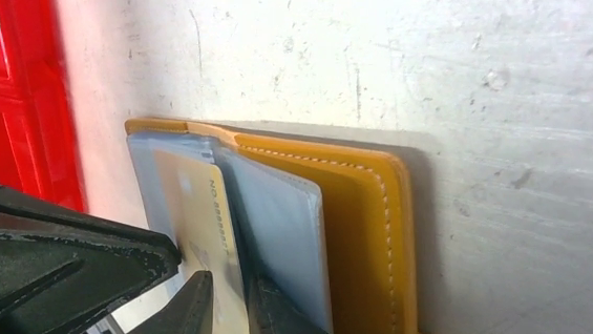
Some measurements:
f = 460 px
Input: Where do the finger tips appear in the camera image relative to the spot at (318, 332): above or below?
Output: above
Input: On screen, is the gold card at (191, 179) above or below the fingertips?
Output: above
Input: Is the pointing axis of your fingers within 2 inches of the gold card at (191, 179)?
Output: yes
